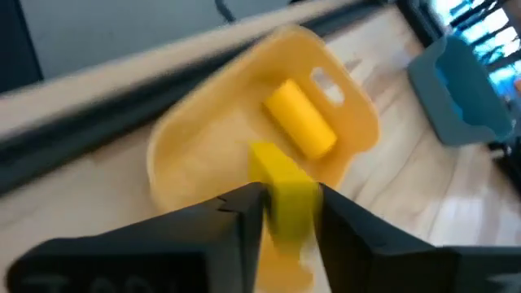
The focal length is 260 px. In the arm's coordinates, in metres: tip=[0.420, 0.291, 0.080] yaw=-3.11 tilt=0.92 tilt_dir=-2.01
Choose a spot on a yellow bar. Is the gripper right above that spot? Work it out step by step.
Yellow bar: pixel (278, 167)
Going straight down, the gripper lands at: (218, 222)
Error right in the image ≈ -0.005 m (as if seen from straight overhead; perspective puts the point's pixel right of the landing spot)
Error up in the image ≈ 0.011 m
Image right, in the arm's axes = (cos(yaw), sin(yaw)) = (cos(-3.11), sin(-3.11)) = (-1.000, -0.032)
Image up, in the arm's axes = (-sin(yaw), cos(yaw)) = (0.032, -1.000)
Move = error right × image right + error up × image up = -0.005 × (-1.000, -0.032) + 0.011 × (0.032, -1.000) = (0.005, -0.011) m
New position = tip + move = (0.420, 0.291) + (0.005, -0.011) = (0.425, 0.280) m
Length of the move = √(0.005² + (-0.011)²) = 0.012 m
Lined up (within 0.02 m)? 0.012 < 0.02, so yes
